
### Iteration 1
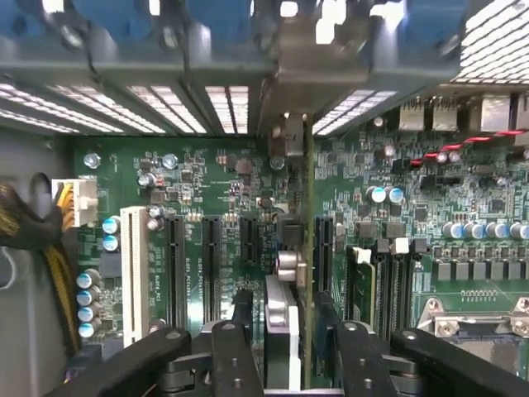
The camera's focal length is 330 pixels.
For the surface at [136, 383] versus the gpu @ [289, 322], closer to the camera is the surface at [136, 383].
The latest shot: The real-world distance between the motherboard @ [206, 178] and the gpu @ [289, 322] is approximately 10 cm.
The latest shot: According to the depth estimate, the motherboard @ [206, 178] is 18 cm from the camera.

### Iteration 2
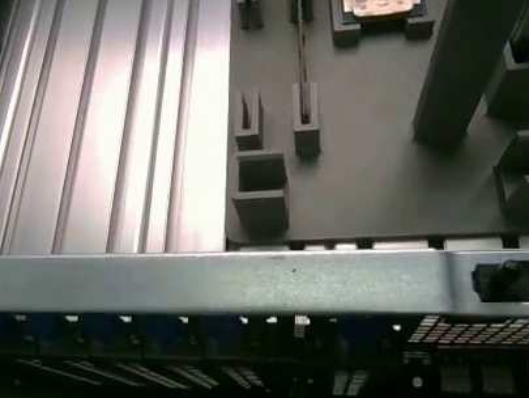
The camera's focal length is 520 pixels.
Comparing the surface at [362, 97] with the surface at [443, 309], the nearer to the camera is the surface at [443, 309].
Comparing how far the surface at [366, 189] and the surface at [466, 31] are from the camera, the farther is the surface at [366, 189].
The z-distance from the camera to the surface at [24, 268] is 14 cm.
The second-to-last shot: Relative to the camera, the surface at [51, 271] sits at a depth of 17 cm.
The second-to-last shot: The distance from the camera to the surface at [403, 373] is 9 cm.
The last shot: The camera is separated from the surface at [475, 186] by 33 cm.
